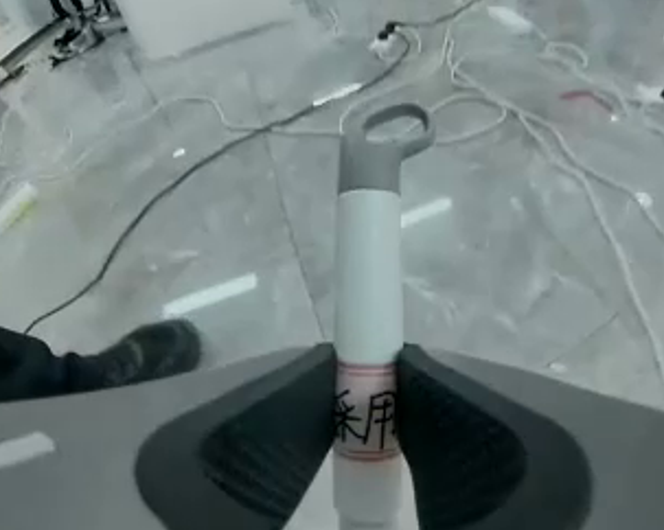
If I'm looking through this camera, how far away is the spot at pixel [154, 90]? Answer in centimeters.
108 cm

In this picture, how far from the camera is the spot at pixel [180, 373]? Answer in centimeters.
49 cm

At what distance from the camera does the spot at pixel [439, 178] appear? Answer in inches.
24 in

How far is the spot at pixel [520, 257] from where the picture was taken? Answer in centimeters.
49 cm

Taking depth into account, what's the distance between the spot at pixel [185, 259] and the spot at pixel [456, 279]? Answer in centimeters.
49 cm

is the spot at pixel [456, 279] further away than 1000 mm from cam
no

